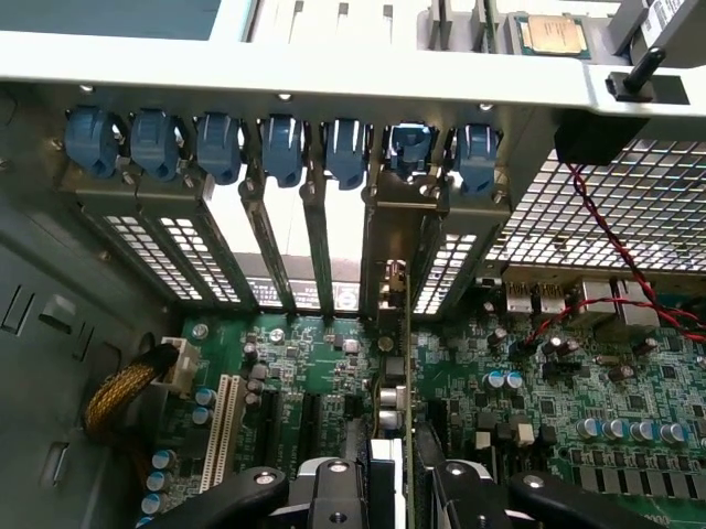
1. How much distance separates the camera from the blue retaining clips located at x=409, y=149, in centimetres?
In this image, the depth of the blue retaining clips located at x=409, y=149 is roughly 13.9cm.
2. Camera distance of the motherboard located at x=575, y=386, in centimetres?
The estimated depth of the motherboard located at x=575, y=386 from the camera is 22.4cm.
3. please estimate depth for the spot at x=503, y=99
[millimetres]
Measured from the camera, the spot at x=503, y=99 is 105mm away.
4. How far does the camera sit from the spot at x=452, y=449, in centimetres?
In camera coordinates, the spot at x=452, y=449 has a depth of 21.0cm.
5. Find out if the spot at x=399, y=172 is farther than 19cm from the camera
no
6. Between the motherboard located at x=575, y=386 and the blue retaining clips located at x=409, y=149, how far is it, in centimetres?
The segment joining the blue retaining clips located at x=409, y=149 and the motherboard located at x=575, y=386 has a length of 16.3cm.
